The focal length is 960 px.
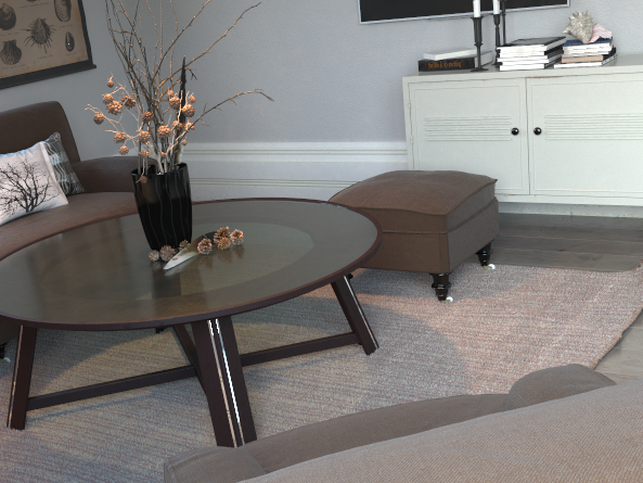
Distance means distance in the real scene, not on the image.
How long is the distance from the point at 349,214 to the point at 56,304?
1.07 metres

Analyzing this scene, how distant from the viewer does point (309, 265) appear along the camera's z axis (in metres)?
2.75

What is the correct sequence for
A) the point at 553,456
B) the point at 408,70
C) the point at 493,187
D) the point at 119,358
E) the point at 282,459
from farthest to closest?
the point at 408,70
the point at 493,187
the point at 119,358
the point at 282,459
the point at 553,456

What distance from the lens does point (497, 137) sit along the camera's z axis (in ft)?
14.1

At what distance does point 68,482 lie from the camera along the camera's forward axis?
2.57m

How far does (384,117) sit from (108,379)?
7.91 ft

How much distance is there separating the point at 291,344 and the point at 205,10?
9.42ft

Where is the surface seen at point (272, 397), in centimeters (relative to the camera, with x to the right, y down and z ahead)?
(-15, 50, 303)

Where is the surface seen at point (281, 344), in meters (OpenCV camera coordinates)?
(-0.15, 0.37, 3.47)

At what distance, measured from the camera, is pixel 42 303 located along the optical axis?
2668 millimetres

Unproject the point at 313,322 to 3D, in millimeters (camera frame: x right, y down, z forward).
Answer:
(-29, 308, 3641)

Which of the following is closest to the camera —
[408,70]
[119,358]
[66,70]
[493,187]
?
[119,358]

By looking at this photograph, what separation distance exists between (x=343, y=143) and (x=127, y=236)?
87.3 inches

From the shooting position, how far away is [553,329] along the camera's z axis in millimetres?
3331

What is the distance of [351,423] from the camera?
1855 millimetres

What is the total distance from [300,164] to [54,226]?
6.40 ft

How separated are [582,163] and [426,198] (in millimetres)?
889

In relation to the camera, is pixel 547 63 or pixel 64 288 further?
pixel 547 63

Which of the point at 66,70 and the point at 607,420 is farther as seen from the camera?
the point at 66,70

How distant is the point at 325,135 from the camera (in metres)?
5.36

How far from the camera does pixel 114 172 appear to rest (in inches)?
172

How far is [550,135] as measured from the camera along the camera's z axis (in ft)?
13.8

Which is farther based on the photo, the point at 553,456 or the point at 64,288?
the point at 64,288
